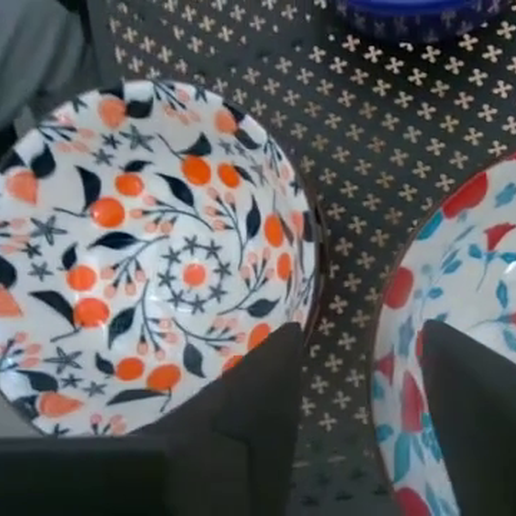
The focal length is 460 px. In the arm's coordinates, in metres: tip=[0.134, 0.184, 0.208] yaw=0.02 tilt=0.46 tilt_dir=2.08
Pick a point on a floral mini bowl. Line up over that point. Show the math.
Floral mini bowl: pixel (142, 264)
Going straight down, the gripper lands at: (395, 314)
Error right in the picture ≈ -0.102 m
Error up in the picture ≈ 0.020 m
Picture right, in the arm's axes = (cos(yaw), sin(yaw)) = (cos(0.02), sin(0.02)) = (1.000, 0.020)
Picture up, in the arm's axes = (-sin(yaw), cos(yaw)) = (-0.020, 1.000)
Move = error right × picture right + error up × picture up = -0.102 × (1.000, 0.020) + 0.020 × (-0.020, 1.000) = (-0.102, 0.018) m
Goal = tip + move = (0.134, 0.184) + (-0.102, 0.018) = (0.032, 0.202) m
Distance to move = √((-0.102)² + 0.018²) = 0.104 m
Lined up before the move (within 0.02 m)? 0.104 ≥ 0.02, so no
